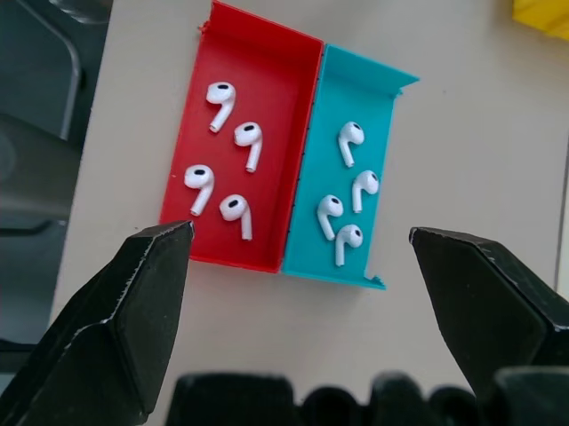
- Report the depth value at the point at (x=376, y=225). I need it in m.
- Around 0.261 meters.
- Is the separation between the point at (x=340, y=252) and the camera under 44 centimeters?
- Yes.
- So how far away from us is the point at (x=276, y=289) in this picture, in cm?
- It's about 23.7 centimeters away.
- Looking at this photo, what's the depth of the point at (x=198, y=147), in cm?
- Close to 22.4 centimeters.
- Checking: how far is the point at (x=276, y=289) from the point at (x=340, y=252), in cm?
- 5.1 centimeters or so.
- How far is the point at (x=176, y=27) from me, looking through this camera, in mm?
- The point at (x=176, y=27) sits about 224 millimeters away.
